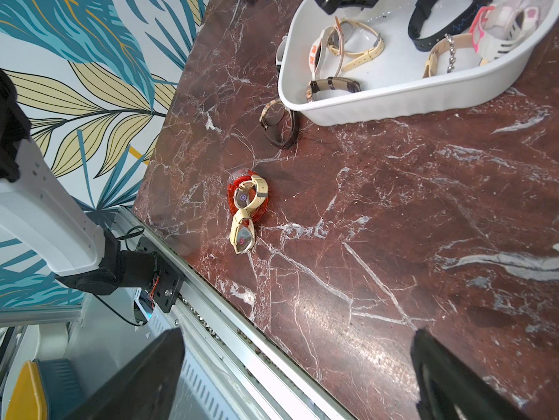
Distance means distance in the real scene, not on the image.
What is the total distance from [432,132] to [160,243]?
51.6 cm

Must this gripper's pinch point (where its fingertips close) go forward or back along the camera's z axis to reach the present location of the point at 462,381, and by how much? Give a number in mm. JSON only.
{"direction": "back", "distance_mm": 31}

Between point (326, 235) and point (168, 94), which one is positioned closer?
point (326, 235)

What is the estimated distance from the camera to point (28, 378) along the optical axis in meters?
0.569

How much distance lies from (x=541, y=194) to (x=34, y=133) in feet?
2.790

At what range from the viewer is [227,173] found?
431 millimetres

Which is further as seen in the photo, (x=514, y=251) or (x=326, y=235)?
(x=326, y=235)

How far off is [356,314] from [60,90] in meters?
0.746

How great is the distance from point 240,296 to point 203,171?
0.820 feet

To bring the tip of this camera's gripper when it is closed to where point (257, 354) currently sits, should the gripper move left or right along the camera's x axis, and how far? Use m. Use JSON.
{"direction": "left", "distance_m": 0.033}

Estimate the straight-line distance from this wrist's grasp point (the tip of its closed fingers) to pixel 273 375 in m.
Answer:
0.235

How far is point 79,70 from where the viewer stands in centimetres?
57.1

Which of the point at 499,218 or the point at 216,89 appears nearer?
the point at 499,218

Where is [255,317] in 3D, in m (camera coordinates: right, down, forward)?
(-0.031, 0.135, 0.324)

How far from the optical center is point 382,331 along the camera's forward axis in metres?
0.225

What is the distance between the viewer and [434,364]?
77 millimetres

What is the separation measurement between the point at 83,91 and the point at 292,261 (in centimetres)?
64.8

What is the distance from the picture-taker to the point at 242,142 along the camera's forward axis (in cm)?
42.4

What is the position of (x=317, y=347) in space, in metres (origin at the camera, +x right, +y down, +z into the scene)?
(0.043, 0.142, 0.262)

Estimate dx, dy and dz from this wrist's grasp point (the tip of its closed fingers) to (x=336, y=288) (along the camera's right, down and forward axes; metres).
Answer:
(0.059, 0.033, 0.167)

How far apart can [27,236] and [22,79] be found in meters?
0.428

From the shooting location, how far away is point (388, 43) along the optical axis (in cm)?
28.1

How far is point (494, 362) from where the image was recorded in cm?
17.3

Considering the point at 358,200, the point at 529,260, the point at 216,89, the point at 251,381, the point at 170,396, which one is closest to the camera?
the point at 170,396

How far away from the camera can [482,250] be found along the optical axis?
0.626 feet

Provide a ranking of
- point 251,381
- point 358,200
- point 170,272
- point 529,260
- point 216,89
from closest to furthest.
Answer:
point 529,260
point 358,200
point 251,381
point 170,272
point 216,89

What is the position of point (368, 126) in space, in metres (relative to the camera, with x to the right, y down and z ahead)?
(0.109, -0.094, 0.279)
